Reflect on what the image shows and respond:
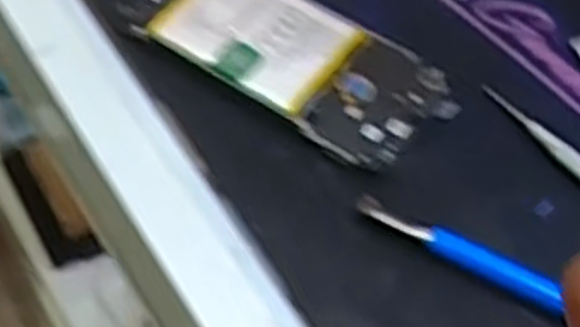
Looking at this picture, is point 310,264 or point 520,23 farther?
point 520,23

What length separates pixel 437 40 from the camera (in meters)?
0.48

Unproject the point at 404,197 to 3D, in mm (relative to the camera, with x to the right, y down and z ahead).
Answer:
(52, 15, 433)

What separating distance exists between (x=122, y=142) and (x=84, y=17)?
0.08 meters

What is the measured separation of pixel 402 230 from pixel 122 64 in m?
0.17

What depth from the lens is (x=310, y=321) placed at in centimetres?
40.5

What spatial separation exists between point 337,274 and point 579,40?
0.18 metres

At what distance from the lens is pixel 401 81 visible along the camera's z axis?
18.12 inches

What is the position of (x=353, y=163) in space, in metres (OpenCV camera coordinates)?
(0.029, 0.000, 0.437)

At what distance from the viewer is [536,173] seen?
1.469 feet

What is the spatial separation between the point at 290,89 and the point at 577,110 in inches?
5.49

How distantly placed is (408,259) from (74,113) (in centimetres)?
17.4

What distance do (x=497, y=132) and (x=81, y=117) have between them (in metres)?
0.20

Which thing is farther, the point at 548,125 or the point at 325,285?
the point at 548,125

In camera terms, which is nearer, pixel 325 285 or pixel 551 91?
pixel 325 285

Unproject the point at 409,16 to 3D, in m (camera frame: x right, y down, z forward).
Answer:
(0.061, -0.075, 0.488)

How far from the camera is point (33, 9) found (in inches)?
19.15

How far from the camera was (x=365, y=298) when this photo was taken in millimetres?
407

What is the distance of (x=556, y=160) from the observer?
448 mm

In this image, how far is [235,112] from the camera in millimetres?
455

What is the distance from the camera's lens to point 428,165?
444 millimetres
